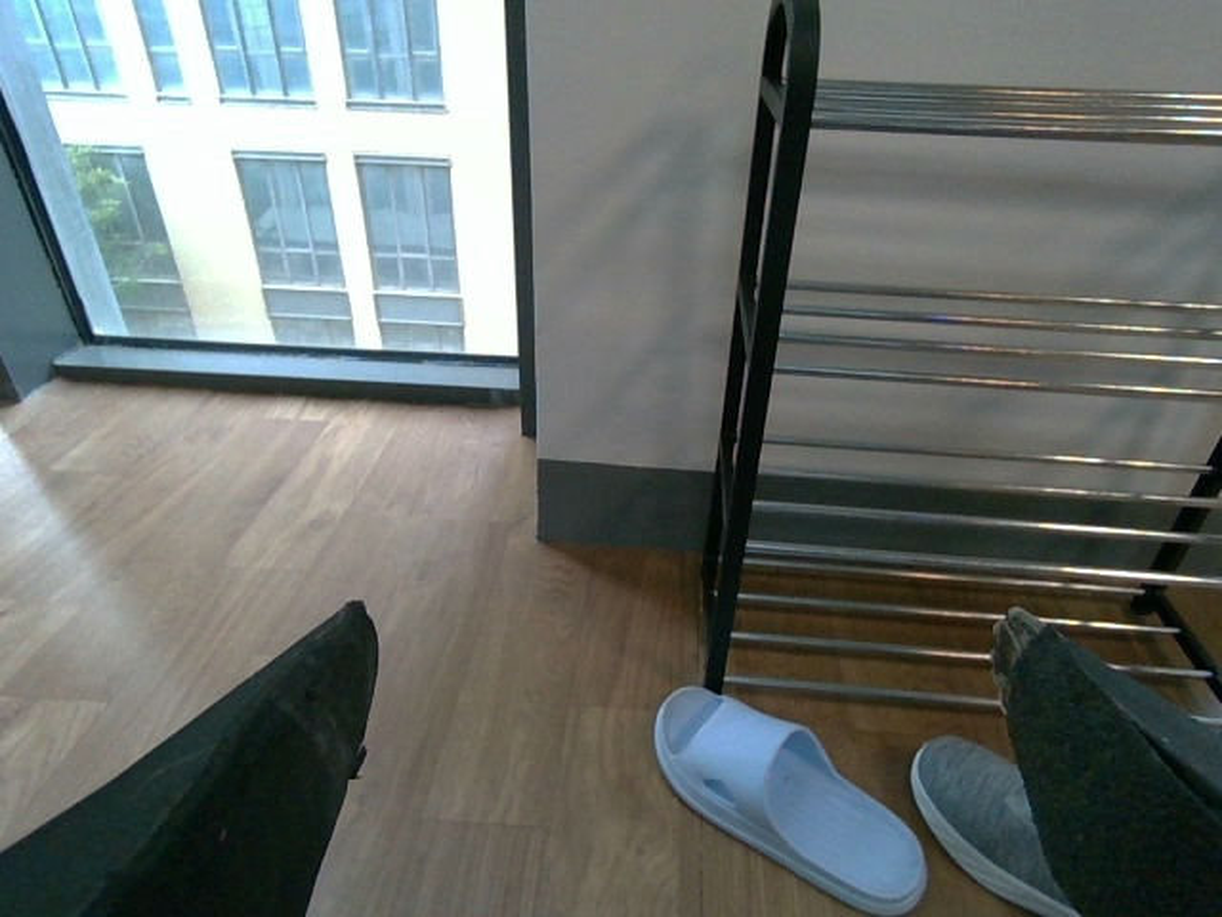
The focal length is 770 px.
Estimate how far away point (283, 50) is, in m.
1.176
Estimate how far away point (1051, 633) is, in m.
0.090
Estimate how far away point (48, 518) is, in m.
0.939
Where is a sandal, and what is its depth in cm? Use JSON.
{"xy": [787, 797], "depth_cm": 59.4}
